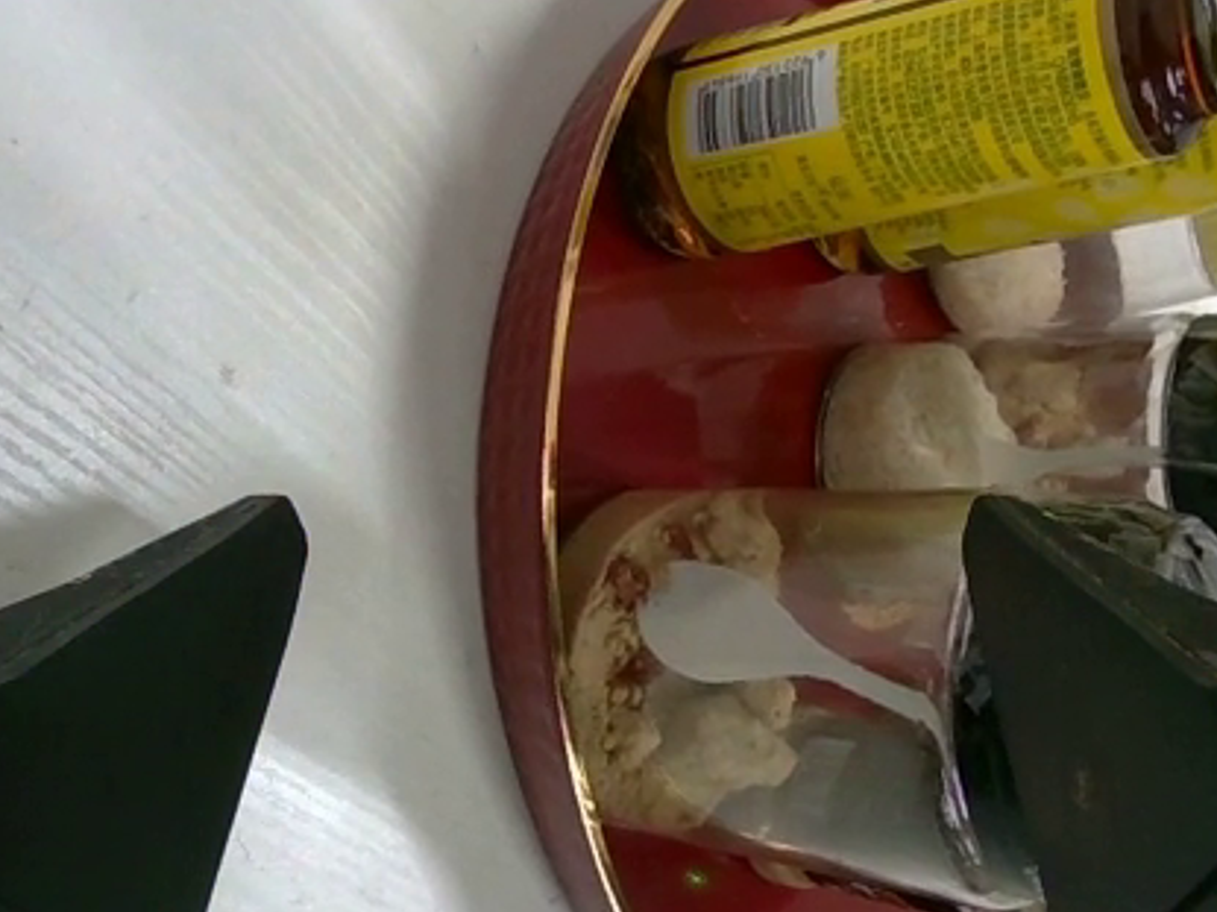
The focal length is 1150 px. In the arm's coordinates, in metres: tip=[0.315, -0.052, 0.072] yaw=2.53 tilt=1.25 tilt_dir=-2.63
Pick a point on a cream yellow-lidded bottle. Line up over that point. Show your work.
Cream yellow-lidded bottle: pixel (1080, 57)
Where the gripper would land: (347, 530)
Error right in the picture ≈ 0.053 m
Error up in the picture ≈ 0.070 m
Picture right, in the arm's axes = (cos(yaw), sin(yaw)) = (cos(2.53), sin(2.53)) = (-0.819, 0.574)
Picture up, in the arm's axes = (-sin(yaw), cos(yaw)) = (-0.574, -0.819)
Move = error right × picture right + error up × picture up = 0.053 × (-0.819, 0.574) + 0.070 × (-0.574, -0.819) = (-0.084, -0.027) m
Target = tip + move = (0.315, -0.052) + (-0.084, -0.027) = (0.231, -0.079) m
Distance to move = √((-0.084)² + (-0.027)²) = 0.088 m
Lined up to begin with (within 0.02 m)? 0.088 ≥ 0.02, so no
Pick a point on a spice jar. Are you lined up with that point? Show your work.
Spice jar: pixel (775, 673)
Where the gripper would land: (347, 530)
Error right in the picture ≈ 0.045 m
Error up in the picture ≈ -0.023 m
Picture right, in the arm's axes = (cos(yaw), sin(yaw)) = (cos(2.53), sin(2.53)) = (-0.819, 0.574)
Picture up, in the arm's axes = (-sin(yaw), cos(yaw)) = (-0.574, -0.819)
Move = error right × picture right + error up × picture up = 0.045 × (-0.819, 0.574) + (-0.023) × (-0.574, -0.819) = (-0.024, 0.045) m
Target = tip + move = (0.315, -0.052) + (-0.024, 0.045) = (0.291, -0.007) m
Distance to move = √((-0.024)² + 0.045²) = 0.051 m
Lined up (within 0.02 m)? 0.051 ≥ 0.02, so no
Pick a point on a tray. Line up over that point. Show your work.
Tray: pixel (643, 365)
Where the gripper would land: (347, 530)
Error right in the picture ≈ 0.069 m
Error up in the picture ≈ 0.036 m
Picture right, in the arm's axes = (cos(yaw), sin(yaw)) = (cos(2.53), sin(2.53)) = (-0.819, 0.574)
Picture up, in the arm's axes = (-sin(yaw), cos(yaw)) = (-0.574, -0.819)
Move = error right × picture right + error up × picture up = 0.069 × (-0.819, 0.574) + 0.036 × (-0.574, -0.819) = (-0.077, 0.010) m
Target = tip + move = (0.315, -0.052) + (-0.077, 0.010) = (0.238, -0.042) m
Distance to move = √((-0.077)² + 0.010²) = 0.078 m
Lined up to begin with (within 0.02 m)? 0.078 ≥ 0.02, so no
